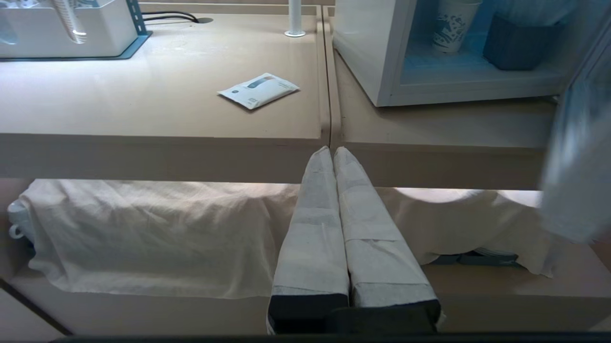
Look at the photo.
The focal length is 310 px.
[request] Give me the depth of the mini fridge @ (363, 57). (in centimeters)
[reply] ~55.9 centimeters
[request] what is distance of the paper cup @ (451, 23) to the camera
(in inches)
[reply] ~22.1 inches
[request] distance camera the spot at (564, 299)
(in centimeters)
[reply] ~82.4 centimeters
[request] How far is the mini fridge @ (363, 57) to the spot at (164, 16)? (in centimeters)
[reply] ~66.8 centimeters
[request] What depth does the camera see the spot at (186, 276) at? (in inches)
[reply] ~32.4 inches
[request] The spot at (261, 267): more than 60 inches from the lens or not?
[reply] no
